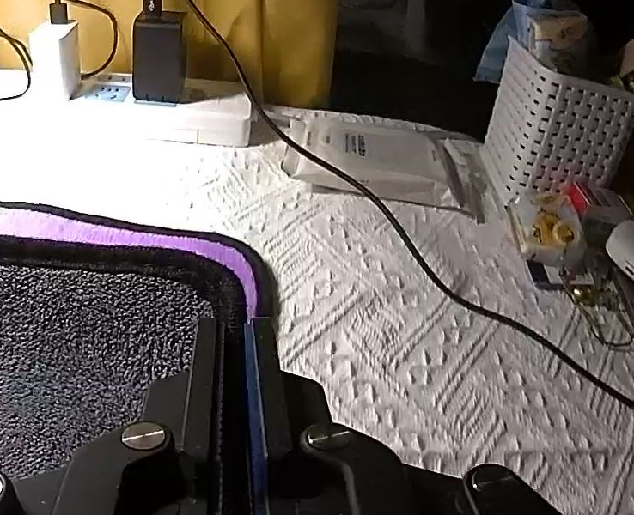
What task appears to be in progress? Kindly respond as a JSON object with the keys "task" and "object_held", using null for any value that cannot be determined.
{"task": null, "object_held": null}

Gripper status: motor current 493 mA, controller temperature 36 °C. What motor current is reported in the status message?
The motor current is 493 mA.

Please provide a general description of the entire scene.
A dark gripper extends from the bottom of the view over a table covered with a white textured cloth, with a dark mat edged in black and purple at the left. A white power strip holding two adapters stands near a yellow fabric at the back, and a pale plastic package lies beside it. A black cable crosses the table towards the right, where a white woven-style basket and several small items are located.

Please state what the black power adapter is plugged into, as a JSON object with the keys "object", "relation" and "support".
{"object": "black power adapter", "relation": "plugged into", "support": "white power strip"}

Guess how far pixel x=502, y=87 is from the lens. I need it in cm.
41.7 cm

